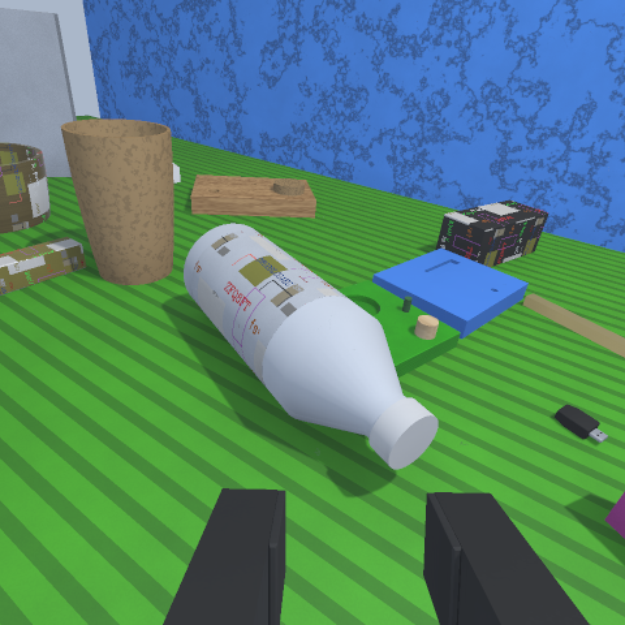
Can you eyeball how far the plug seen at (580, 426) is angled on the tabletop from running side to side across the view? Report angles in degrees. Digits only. 56
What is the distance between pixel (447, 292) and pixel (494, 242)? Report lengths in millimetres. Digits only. 113
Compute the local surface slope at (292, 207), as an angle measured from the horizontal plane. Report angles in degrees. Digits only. 90
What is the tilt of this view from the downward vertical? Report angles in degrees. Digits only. 59
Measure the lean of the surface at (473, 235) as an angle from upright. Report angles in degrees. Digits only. 0
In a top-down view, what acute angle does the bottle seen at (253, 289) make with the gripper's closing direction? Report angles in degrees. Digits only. 55
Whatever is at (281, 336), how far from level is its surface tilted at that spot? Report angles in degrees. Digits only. 52
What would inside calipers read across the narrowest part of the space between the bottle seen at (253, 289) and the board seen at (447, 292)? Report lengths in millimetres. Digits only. 89
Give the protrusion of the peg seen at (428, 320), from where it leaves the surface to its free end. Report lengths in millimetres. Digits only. 11
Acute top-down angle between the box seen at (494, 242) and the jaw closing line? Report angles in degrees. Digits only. 38
